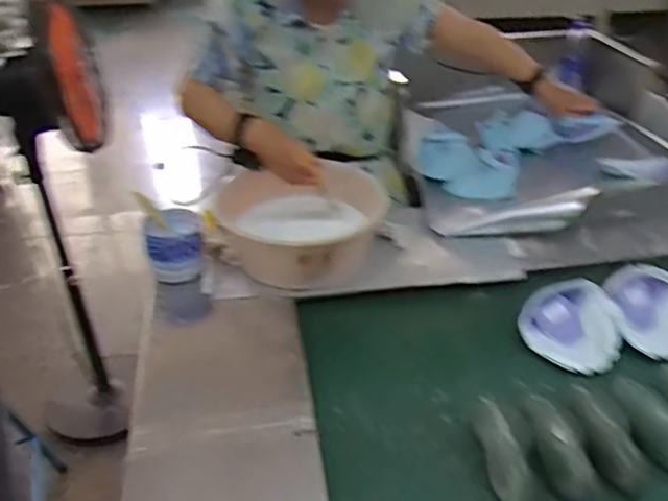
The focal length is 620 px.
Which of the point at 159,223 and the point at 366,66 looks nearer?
the point at 159,223

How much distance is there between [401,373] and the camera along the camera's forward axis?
39.31 inches

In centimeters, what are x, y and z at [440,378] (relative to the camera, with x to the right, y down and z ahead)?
(17.1, 20.4, 98.8)

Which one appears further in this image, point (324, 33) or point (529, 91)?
point (529, 91)

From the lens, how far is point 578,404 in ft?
2.765

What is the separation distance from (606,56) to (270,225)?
1261 millimetres

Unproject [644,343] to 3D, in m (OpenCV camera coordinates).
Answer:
(0.506, 0.152, 0.989)

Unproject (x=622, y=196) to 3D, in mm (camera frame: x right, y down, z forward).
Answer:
(593, -111, 1250)

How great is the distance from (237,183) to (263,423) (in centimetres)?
49.6

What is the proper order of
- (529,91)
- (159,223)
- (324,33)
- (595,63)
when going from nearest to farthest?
(159,223), (324,33), (529,91), (595,63)

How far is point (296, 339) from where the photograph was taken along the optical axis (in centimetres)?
101.6

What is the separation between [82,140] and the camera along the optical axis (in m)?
1.405

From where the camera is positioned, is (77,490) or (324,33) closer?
(324,33)

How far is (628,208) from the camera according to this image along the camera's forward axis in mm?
1259

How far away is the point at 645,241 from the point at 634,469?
65.4 cm

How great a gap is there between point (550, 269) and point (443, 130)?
444 millimetres

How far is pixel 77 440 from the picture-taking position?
5.647ft

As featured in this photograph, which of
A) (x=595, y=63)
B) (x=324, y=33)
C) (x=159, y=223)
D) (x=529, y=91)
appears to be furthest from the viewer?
(x=595, y=63)

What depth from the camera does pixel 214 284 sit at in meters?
1.134

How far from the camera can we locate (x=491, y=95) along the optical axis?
1589 mm

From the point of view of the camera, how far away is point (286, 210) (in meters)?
1.210

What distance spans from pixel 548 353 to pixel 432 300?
246mm

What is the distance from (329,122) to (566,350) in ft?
2.166
